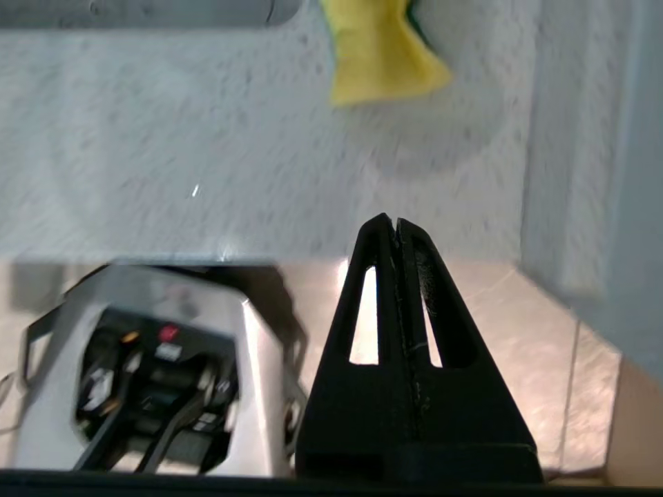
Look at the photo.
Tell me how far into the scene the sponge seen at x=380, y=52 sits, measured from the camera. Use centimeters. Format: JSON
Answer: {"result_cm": 18.4}
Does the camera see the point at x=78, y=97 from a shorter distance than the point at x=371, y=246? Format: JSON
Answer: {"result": false}
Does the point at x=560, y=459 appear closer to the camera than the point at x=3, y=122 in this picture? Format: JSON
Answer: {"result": false}
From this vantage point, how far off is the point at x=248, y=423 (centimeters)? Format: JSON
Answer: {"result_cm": 102.3}
